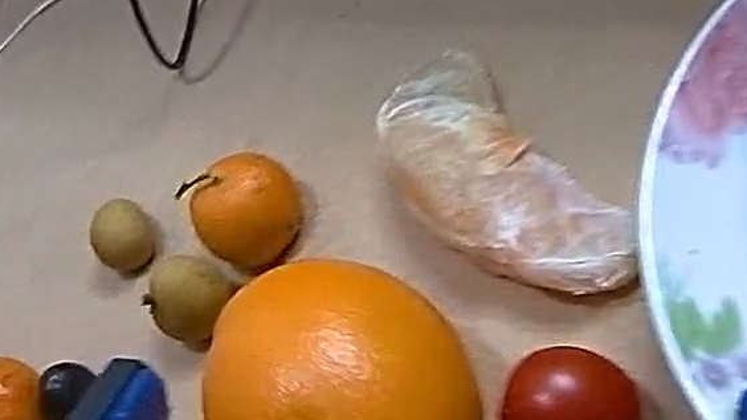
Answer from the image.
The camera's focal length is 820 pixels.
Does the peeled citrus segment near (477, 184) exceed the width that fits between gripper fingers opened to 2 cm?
Yep.
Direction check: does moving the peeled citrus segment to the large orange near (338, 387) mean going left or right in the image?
Left.
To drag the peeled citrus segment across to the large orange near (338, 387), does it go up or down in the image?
Down.
